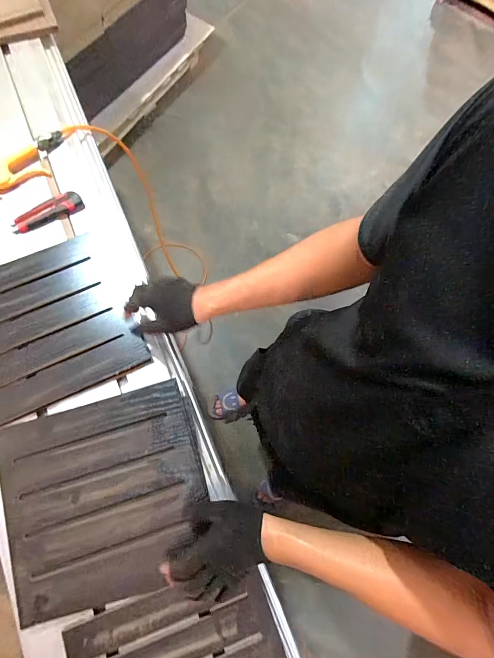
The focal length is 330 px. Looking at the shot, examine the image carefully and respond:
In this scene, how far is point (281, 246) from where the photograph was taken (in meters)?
1.770

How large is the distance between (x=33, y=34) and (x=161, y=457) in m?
1.030

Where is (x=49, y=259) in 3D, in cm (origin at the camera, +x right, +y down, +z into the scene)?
(-39.4, -13.6, 63.5)

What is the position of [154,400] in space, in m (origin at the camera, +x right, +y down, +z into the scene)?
(-0.165, 0.127, 0.563)

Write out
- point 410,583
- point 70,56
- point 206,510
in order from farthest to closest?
point 70,56 > point 206,510 > point 410,583

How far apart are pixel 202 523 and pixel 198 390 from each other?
102.4cm

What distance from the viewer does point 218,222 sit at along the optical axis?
177.3cm

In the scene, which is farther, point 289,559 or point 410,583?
point 289,559

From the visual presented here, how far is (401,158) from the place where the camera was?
197.7cm

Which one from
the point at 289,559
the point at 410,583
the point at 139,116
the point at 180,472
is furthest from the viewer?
the point at 139,116

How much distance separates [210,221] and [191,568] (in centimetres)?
160.2

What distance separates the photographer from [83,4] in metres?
1.299

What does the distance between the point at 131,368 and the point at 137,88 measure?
6.034ft

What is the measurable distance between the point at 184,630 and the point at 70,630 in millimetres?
175

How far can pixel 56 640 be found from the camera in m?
0.456

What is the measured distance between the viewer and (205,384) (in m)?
1.492

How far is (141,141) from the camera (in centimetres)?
175.7

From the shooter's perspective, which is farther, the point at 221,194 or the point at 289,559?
the point at 221,194

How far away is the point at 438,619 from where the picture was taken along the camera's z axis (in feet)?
1.134

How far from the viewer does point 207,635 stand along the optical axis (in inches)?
19.16

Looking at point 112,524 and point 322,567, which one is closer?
point 322,567

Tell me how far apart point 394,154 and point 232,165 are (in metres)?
0.929

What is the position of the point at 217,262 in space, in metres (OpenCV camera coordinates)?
(-0.167, -0.344, 1.739)
